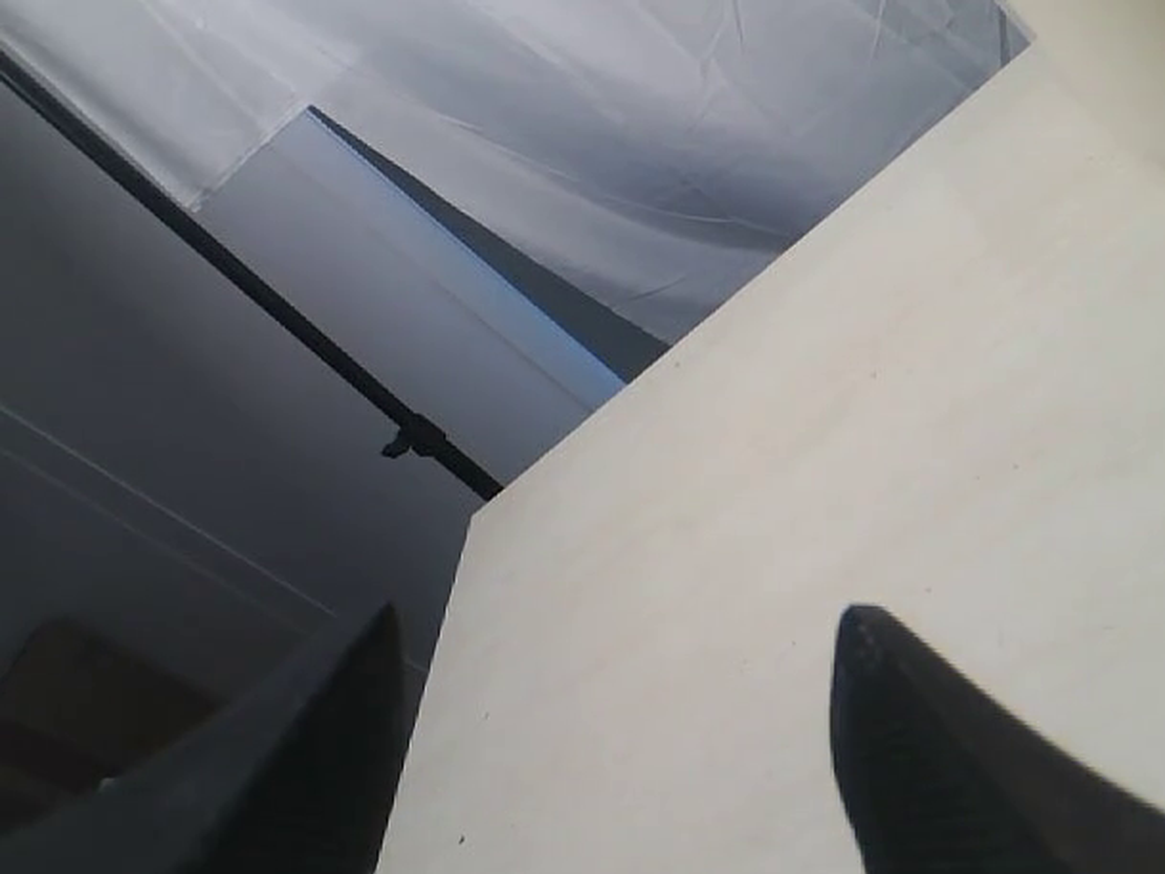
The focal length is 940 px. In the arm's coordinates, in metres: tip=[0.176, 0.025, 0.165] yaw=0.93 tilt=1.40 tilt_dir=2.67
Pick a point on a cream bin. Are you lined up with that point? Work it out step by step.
Cream bin: pixel (1148, 79)
Going straight down, the gripper lands: below the image
Gap right in the image ~ 0.148 m
Gap up in the image ~ 0.302 m
Image right, in the arm's axes = (cos(yaw), sin(yaw)) = (cos(0.93), sin(0.93)) = (0.598, 0.802)
Image up, in the arm's axes = (-sin(yaw), cos(yaw)) = (-0.802, 0.598)
Move = gap right * image right + gap up * image up = 0.148 * (0.598, 0.802) + 0.302 * (-0.802, 0.598) = (-0.154, 0.299) m
Goal = tip + move = (0.176, 0.025) + (-0.154, 0.299) = (0.022, 0.324) m
Length of the move = sqrt((-0.154)**2 + 0.299**2) = 0.336 m
Lined up (within 0.02 m)? 0.336 >= 0.02, so no
